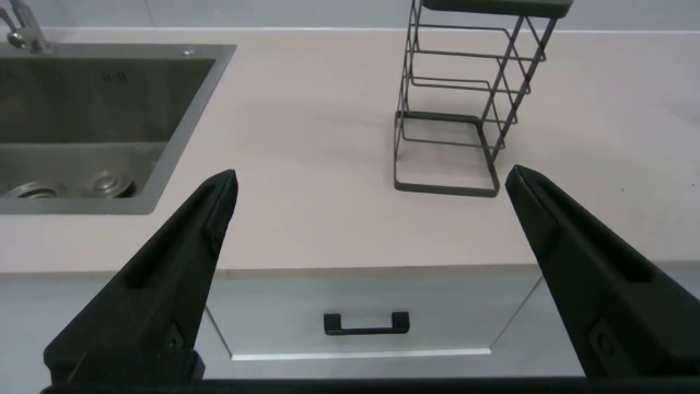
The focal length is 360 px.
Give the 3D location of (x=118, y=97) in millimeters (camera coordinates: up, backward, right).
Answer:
(191, -639, -424)

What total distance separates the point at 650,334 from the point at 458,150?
37.8 centimetres

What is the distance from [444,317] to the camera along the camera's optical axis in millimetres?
414

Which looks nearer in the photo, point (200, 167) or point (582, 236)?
point (582, 236)

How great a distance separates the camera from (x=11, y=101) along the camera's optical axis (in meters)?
0.637

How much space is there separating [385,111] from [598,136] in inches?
11.12

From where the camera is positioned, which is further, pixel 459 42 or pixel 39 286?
pixel 459 42

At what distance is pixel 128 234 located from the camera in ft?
1.069

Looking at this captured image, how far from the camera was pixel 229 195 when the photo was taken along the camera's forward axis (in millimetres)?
116

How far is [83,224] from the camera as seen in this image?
0.333 metres

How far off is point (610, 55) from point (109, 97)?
3.088ft

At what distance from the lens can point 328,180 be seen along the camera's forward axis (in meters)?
0.385

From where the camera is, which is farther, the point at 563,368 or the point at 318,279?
the point at 563,368

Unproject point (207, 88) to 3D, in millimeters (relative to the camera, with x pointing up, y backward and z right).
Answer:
(169, -522, -213)

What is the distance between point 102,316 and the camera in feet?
0.227

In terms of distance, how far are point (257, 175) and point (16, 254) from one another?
0.221 m

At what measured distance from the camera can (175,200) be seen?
0.357 metres

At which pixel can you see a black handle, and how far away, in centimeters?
(366, 331), 40.1 centimeters
